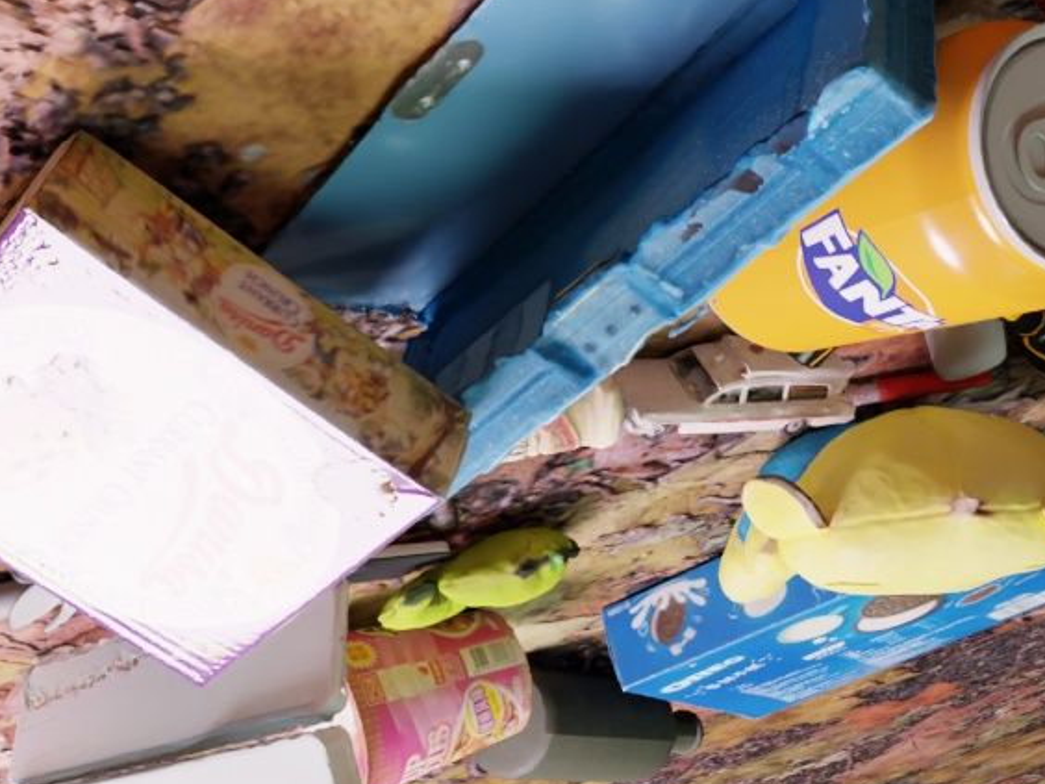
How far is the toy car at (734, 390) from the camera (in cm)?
70.5
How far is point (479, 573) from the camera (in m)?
0.819
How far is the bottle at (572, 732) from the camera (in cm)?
110.4
